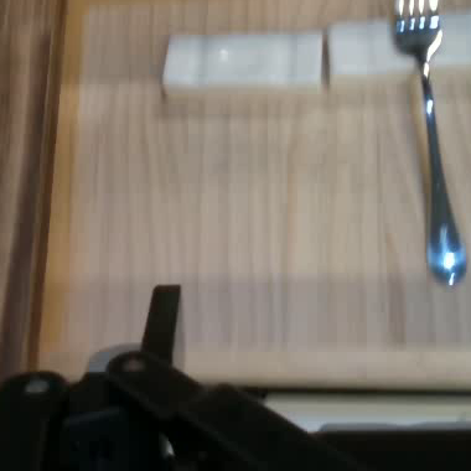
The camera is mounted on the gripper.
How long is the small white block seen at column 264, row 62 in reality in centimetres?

I make the small white block seen at column 264, row 62 about 10.3 centimeters.

